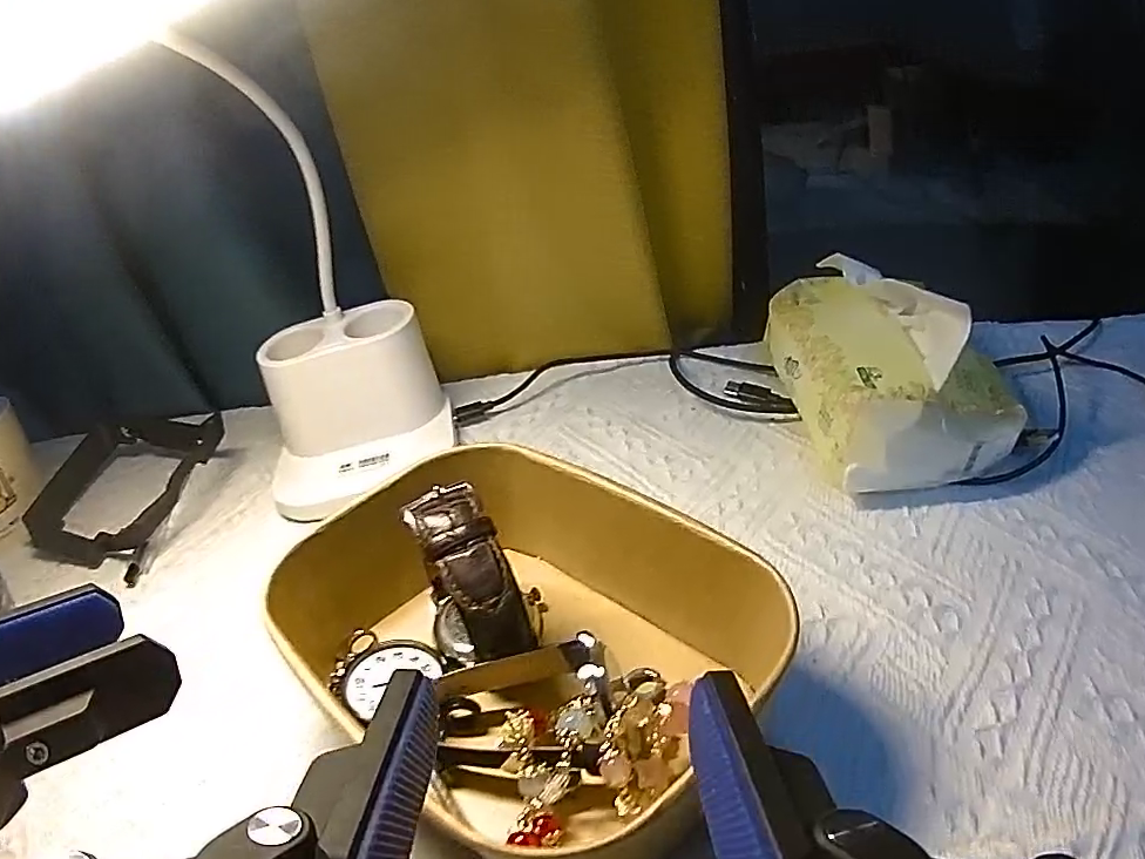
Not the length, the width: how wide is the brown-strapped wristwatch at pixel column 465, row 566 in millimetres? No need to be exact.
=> 23 millimetres
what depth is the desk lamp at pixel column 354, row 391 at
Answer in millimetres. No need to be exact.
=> 361 millimetres
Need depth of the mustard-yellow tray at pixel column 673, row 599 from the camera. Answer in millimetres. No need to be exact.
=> 237 millimetres
